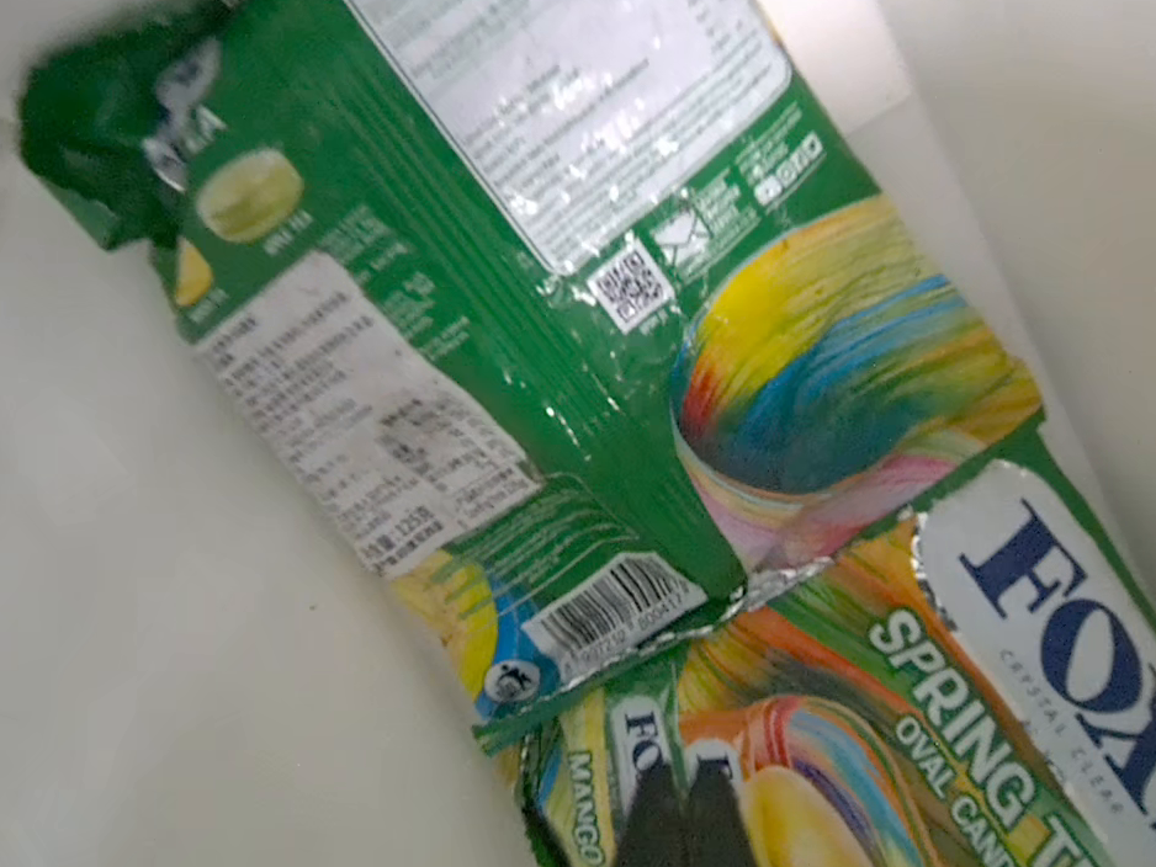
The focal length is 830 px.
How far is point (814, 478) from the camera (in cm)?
16.3
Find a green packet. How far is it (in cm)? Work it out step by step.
Location: (553, 288)
Edges: (227, 390), (763, 19)
Size in the image = sqrt((763 - 227)^2 + (390 - 19)^2) = 652 px
Actual size ≈ 11.7 cm
Depth = focal length * actual size / size in the image = 830 * 11.7 / 652 = 14.9 cm
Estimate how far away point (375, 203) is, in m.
0.137
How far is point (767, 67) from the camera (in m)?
0.149
